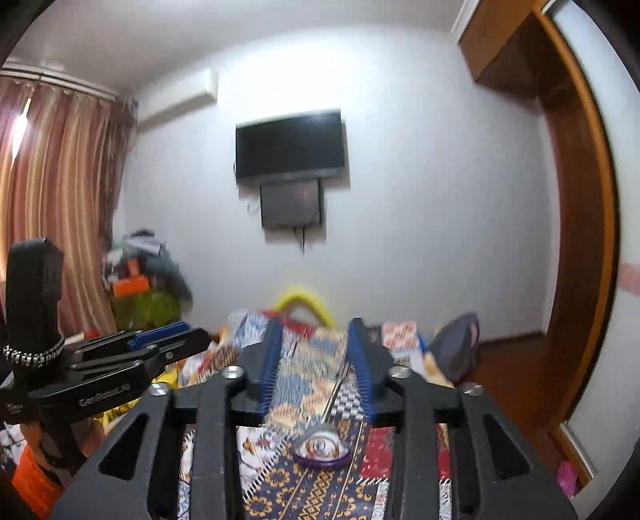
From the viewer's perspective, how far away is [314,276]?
165.3cm

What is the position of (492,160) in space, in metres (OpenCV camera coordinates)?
(1.303, -0.753, 1.312)

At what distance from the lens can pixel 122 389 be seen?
0.264 ft

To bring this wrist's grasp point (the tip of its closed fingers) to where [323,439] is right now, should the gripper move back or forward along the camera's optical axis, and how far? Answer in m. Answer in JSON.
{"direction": "forward", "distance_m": 0.237}

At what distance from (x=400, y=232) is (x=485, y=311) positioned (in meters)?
0.918

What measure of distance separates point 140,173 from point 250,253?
1.396m

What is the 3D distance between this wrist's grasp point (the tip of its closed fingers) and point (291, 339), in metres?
0.751

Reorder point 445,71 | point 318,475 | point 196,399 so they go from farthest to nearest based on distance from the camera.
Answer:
point 445,71
point 318,475
point 196,399

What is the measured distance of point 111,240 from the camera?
1738 mm

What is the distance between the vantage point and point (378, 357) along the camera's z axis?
0.297ft

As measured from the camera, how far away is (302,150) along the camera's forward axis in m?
1.469

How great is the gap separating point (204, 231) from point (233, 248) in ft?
0.922

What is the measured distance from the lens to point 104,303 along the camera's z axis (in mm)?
1368

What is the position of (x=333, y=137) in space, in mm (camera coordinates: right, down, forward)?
(137, -813, 1425)

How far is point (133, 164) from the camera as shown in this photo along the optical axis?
178.1cm

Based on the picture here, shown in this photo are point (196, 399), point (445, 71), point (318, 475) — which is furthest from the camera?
point (445, 71)

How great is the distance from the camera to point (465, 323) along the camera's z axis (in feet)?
4.305

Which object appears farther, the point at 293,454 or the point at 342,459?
the point at 293,454

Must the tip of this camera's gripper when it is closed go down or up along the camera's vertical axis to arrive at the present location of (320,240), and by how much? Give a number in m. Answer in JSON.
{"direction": "up", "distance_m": 0.196}

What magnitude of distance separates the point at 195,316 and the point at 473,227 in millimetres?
2223

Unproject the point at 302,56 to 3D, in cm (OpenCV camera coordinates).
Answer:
(-7.1, -161.4, 140.9)

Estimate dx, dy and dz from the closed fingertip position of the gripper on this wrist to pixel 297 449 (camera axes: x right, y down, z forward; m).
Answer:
(-0.025, 0.290, 0.221)

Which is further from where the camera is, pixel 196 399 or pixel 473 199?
pixel 473 199

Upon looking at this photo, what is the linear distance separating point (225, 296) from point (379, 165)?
1.437 metres

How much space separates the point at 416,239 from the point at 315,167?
0.795 meters

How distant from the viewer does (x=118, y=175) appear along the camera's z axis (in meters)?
1.721

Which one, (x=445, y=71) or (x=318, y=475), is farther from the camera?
(x=445, y=71)
